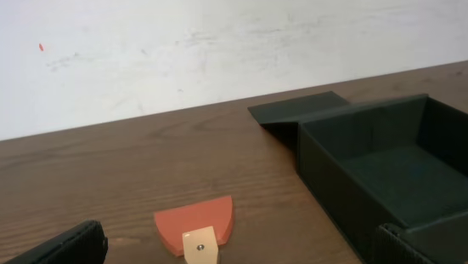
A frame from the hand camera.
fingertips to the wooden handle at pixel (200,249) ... 0.197 meters
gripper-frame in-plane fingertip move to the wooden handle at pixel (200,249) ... left by 0.039 meters / down by 0.146 meters
